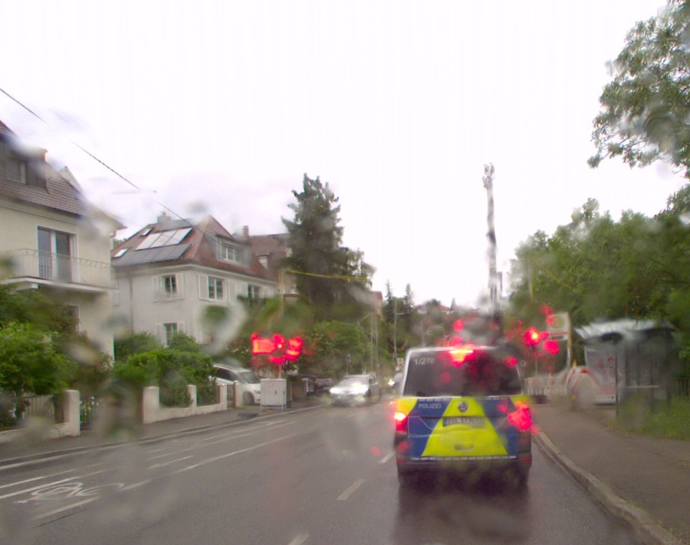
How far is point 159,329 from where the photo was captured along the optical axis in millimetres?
37632

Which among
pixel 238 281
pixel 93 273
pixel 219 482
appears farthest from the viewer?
pixel 238 281

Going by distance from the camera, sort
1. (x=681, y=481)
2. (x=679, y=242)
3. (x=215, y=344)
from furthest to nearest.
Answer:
(x=215, y=344) > (x=679, y=242) > (x=681, y=481)

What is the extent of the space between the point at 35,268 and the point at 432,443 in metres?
20.9

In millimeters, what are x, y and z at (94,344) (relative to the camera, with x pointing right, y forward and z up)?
(-10569, 25754, -3287)

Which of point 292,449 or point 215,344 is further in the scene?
point 215,344

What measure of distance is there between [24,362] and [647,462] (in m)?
13.5

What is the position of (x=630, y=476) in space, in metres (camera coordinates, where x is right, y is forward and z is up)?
(3.71, 6.32, -2.58)

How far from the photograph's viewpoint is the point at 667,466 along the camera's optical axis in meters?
6.95

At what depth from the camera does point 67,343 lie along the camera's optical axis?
74.3ft

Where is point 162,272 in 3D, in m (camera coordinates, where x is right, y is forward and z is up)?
(-11.27, 38.14, -0.33)

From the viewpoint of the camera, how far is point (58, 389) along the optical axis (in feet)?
48.7

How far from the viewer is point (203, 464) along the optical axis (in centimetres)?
983

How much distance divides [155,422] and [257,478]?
37.8 ft

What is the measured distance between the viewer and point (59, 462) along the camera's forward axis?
10736 mm

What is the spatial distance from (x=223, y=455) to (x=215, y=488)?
3.24 m

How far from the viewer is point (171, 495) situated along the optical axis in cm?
726

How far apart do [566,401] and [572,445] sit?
12.2m

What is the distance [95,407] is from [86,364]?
2060 mm

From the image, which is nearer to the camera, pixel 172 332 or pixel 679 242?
pixel 679 242

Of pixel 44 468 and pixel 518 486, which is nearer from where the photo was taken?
pixel 518 486

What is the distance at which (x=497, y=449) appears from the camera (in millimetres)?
6565

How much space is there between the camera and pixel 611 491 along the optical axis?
5680 millimetres
